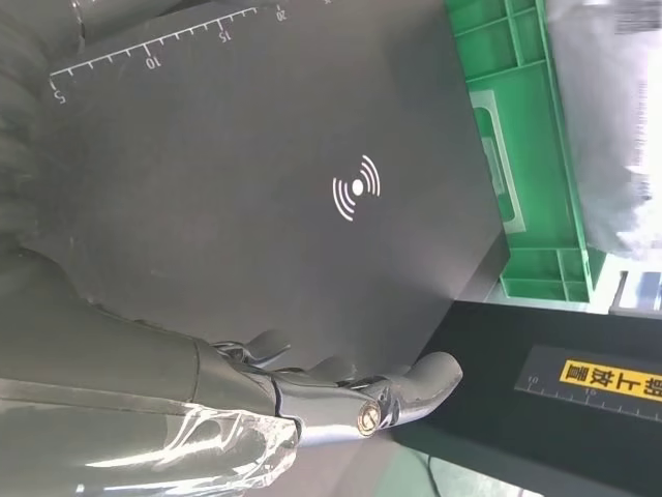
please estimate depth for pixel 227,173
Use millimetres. Approximately 251 millimetres.
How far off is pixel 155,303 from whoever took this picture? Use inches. Approximately 8.7 inches.
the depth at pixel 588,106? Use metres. Approximately 0.391 metres.
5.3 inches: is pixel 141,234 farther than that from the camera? Yes.
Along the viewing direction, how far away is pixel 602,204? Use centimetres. Approximately 43.4 centimetres.
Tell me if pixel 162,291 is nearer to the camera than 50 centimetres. Yes.
